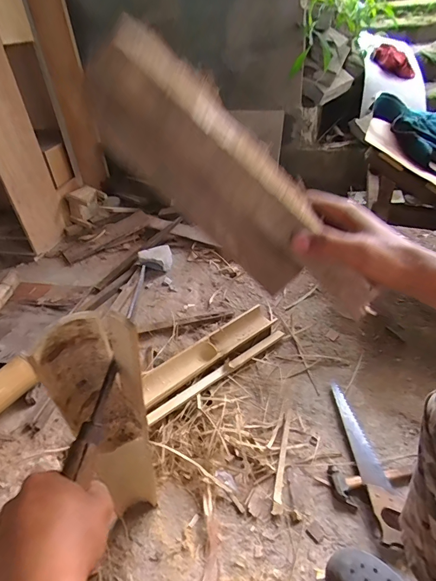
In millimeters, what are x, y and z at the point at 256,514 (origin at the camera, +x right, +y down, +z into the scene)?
(84, 493, 789)

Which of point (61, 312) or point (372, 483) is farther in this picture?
point (61, 312)

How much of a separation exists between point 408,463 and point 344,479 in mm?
171

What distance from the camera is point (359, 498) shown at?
80.0 cm

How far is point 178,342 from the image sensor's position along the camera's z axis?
1161 millimetres

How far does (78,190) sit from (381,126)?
1.303 m

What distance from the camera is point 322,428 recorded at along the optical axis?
0.936 meters

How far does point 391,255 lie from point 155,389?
844 mm

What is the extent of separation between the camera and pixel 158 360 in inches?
43.69

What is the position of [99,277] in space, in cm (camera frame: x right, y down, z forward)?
(-49.9, -5.6, 151.1)

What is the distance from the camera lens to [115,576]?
28.37 inches

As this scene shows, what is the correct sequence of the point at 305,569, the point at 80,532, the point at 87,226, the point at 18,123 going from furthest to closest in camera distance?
1. the point at 87,226
2. the point at 18,123
3. the point at 305,569
4. the point at 80,532

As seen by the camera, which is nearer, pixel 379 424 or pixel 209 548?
pixel 209 548

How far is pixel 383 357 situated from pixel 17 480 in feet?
3.426

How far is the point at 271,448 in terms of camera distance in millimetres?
883

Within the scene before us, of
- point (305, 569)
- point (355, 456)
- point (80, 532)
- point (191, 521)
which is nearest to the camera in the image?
point (80, 532)

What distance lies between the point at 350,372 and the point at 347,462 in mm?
283

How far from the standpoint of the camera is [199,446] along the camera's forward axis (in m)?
0.888

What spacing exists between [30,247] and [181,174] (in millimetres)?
1546

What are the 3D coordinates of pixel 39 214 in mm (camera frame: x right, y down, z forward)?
(-781, -334, 1573)

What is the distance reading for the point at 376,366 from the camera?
108.0cm

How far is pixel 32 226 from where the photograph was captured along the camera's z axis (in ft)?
5.103

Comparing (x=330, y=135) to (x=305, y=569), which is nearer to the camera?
(x=305, y=569)
